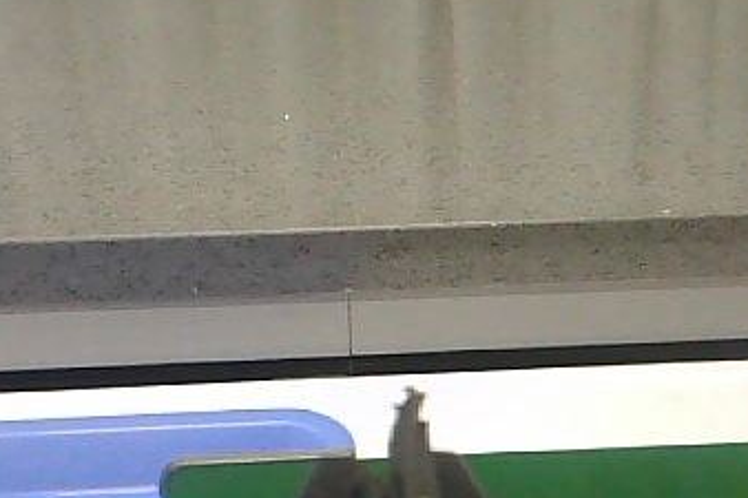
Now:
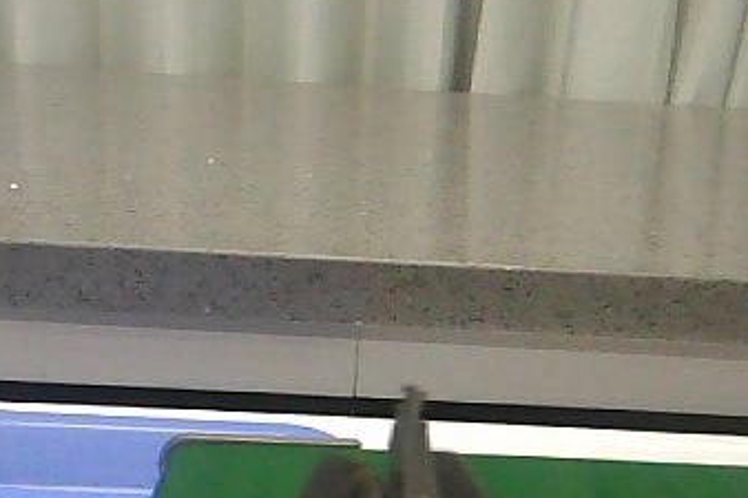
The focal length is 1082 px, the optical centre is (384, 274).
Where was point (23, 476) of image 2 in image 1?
[33, 485]
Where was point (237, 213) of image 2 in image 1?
[216, 176]
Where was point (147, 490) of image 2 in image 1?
[155, 493]
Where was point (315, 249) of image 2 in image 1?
[296, 218]
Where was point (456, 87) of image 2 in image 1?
out of view
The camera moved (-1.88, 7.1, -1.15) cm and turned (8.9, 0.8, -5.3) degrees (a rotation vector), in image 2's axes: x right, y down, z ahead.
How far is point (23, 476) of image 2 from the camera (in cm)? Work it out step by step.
In image 1: (33, 485)
Lens distortion: small
With the camera's turn undone = (33, 485) rotated by (-8.9, -0.8, 5.3) degrees = (-26, 631)
Shift in y = 631 - 476 = 155 px
Pixels from centre = 631 - 274 = 357 px
Depth = (focal length × move down - pixels from centre × move ahead) / shift = (1082 × 7.1 - 357 × (-1.15)) / 155 = (7682.2 - (-410.55)) / 155 = 8092.75 / 155 = 52.2 cm
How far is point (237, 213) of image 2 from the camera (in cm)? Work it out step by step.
In image 1: (216, 176)
Lens distortion: small
With the camera's turn undone = (216, 176) rotated by (-8.9, -0.8, 5.3) degrees = (203, 328)
Shift in y = 328 - 213 = 115 px
Pixels from centre = 328 - 274 = 54 px
Depth = (focal length × move down - pixels from centre × move ahead) / shift = (1082 × 7.1 - 54 × (-1.15)) / 115 = (7682.2 - (-62.1)) / 115 = 7744.3 / 115 = 67.3 cm
